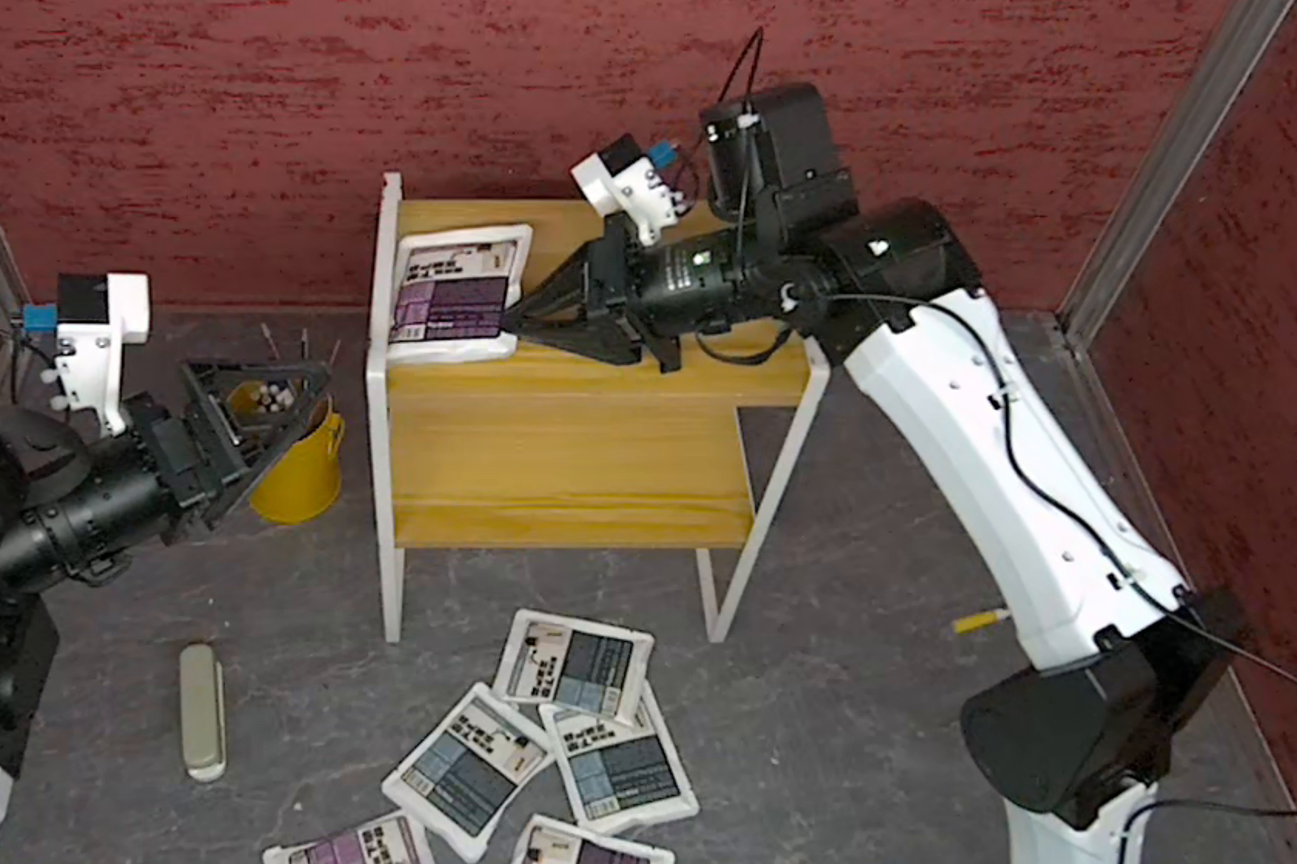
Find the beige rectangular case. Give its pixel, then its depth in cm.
(205, 690), 91.2 cm
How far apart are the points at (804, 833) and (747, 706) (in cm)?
11.1
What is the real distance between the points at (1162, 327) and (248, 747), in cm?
98.7
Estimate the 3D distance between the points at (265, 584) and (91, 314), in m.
0.482
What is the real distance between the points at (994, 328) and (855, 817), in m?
0.498
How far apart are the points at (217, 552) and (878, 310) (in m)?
0.694
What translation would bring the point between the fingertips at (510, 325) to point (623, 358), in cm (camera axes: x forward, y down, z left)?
-3.6, 2.3, -6.9
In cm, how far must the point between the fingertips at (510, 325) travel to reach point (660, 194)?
12.7
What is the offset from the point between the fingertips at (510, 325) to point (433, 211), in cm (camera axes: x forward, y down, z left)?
11.9, -9.7, 5.7
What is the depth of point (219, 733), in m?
0.906
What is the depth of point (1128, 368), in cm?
120.0
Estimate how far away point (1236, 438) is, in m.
1.023
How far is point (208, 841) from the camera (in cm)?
87.1
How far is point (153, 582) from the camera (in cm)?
101.7
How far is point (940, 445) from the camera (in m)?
0.549
